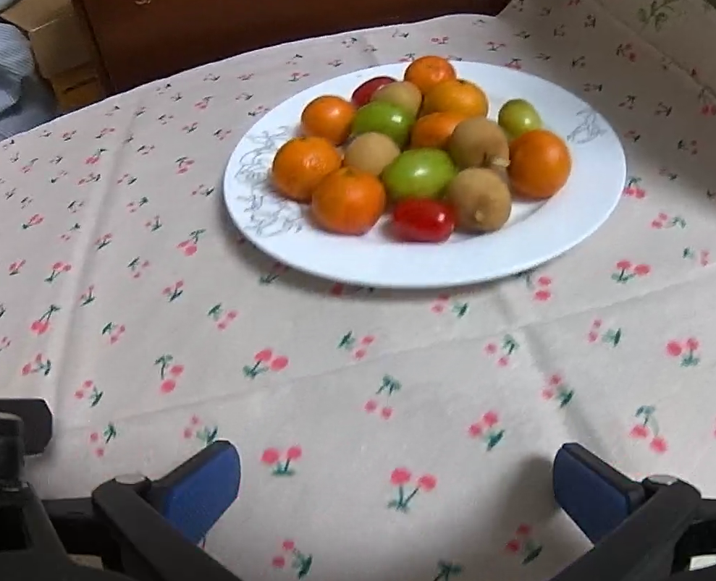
1. What's the depth of the point at (236, 83) in this frame?
376mm.
2. What's the depth of the point at (571, 73) in this frame?
I'd say 334mm.
3. The point at (697, 470) and the point at (227, 130): how much farther off is the second one?
189mm more distance.
4. What's the distance from my viewpoint to the point at (470, 252)?
I'd say 212mm.
5. Please report the distance between the lens and the point at (359, 184).
I'd estimate 225mm.
6. How far away does the point at (500, 544) sit from the point where this was shot?
140mm.
7. How much distance lies between the point at (227, 130) and the point at (697, 470), point to point?
Roughly 313mm.
